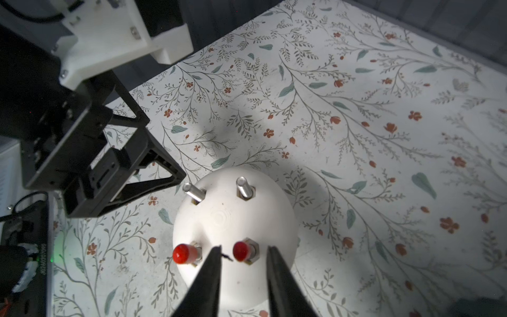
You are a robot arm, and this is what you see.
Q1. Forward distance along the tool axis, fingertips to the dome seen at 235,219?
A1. approximately 3.5cm

